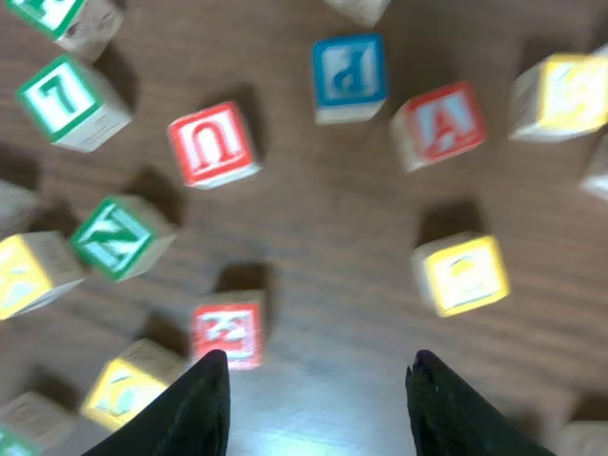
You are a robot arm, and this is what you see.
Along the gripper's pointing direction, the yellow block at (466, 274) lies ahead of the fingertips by 8.7 cm.
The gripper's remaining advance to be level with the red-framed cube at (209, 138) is 11.2 cm.
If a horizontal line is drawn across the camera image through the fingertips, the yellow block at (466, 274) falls above it.
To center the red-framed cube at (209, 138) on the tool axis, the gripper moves 4.7 cm left and 2.7 cm up.
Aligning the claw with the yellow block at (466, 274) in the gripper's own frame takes 6.9 cm right and 2.8 cm down.
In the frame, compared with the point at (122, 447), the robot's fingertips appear higher.
